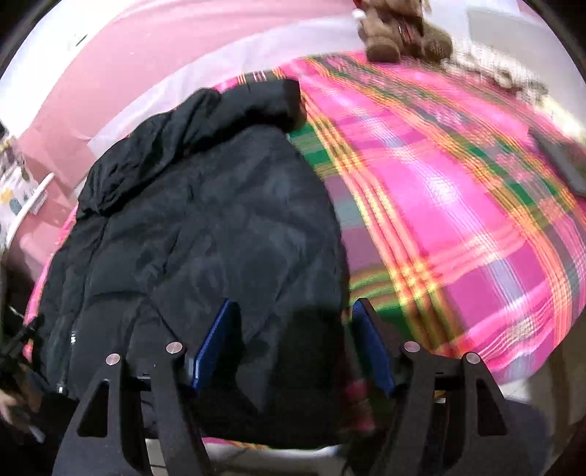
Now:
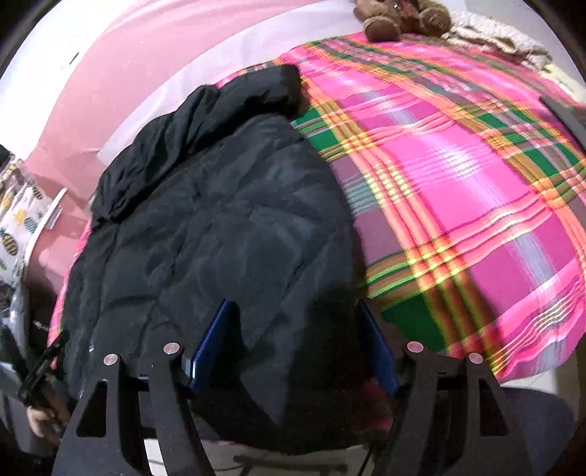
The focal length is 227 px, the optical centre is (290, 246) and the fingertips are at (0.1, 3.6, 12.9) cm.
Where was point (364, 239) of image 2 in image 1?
[350, 254]
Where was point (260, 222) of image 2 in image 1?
[256, 230]
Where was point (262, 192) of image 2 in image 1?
[259, 201]
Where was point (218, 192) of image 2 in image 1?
[214, 197]
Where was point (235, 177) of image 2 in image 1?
[232, 184]
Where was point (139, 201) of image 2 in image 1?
[131, 197]
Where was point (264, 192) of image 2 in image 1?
[260, 202]
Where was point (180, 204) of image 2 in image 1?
[175, 204]
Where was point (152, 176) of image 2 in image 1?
[146, 173]
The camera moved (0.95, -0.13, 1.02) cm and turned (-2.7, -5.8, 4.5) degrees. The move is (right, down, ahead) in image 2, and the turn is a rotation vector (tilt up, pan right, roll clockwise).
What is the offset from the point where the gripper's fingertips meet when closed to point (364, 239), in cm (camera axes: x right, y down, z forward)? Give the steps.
Same point in image 1: (350, 254)
Lens distortion: too large to triangulate
Depth ≈ 13.6 cm
Right of the camera ≈ 4.6 cm
Down from the camera ≈ -0.4 cm
Offset = (right, down, depth) - fingertips = (4.6, -0.4, 13.6) - (0.1, 3.6, 12.9) = (4.5, -4.0, 0.7) cm
Would closing now pinch that exact spot? no
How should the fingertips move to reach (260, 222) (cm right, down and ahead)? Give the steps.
Same point in image 1: (256, 230)
Lens distortion: small
Without the rotation = (256, 230) rotated by (2.7, 5.8, -4.5) degrees = (278, 221)
Parallax in x = 278 - 260 = 18 px
Pixels from centre = 278 - 290 = -12 px
Depth = (focal length * move right - pixels from centre * move ahead) / parallax = (227 * 0.95 - (-12) * 1.02) / 18 = (215.65 - (-12.24)) / 18 = 227.89 / 18 = 12.7 cm
Right of the camera = (x - centre x) * depth / focal length = (260 - 290) * 12.7 / 227 = -1.7 cm
Down from the camera = (y - centre y) * depth / focal length = (222 - 246) * 12.7 / 227 = -1.3 cm
Offset = (right, down, depth) - fingertips = (-1.7, -1.3, 12.7) - (0.1, 3.6, 12.9) = (-1.8, -4.9, -0.2) cm
Would closing now pinch that exact spot? no
